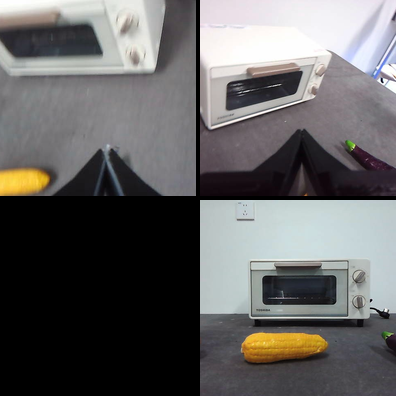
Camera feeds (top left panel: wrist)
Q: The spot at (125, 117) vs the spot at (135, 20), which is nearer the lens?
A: spot at (135, 20)
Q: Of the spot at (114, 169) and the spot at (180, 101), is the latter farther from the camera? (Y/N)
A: Y
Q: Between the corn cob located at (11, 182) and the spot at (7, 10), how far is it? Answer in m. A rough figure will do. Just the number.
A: 0.30
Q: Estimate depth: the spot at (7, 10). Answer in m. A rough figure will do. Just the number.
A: 0.46
